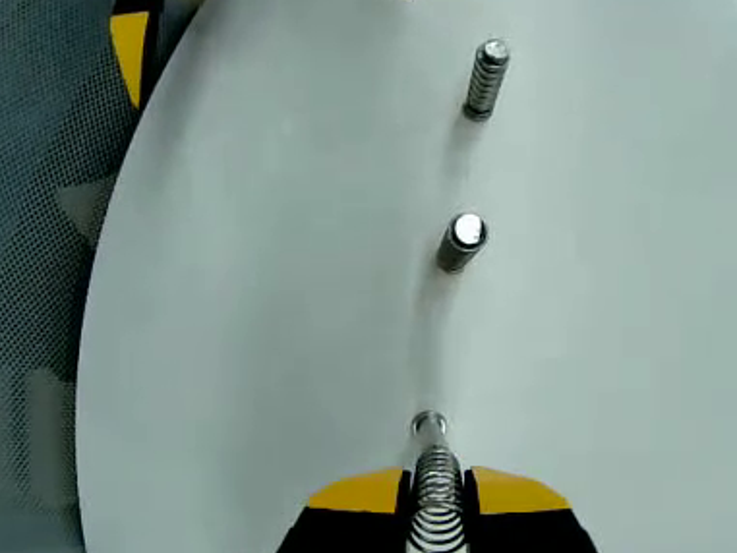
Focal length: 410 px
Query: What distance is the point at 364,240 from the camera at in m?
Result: 0.21
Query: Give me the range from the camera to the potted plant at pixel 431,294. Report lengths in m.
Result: No potted plant in view.
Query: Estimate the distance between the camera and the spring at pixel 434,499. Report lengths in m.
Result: 0.10
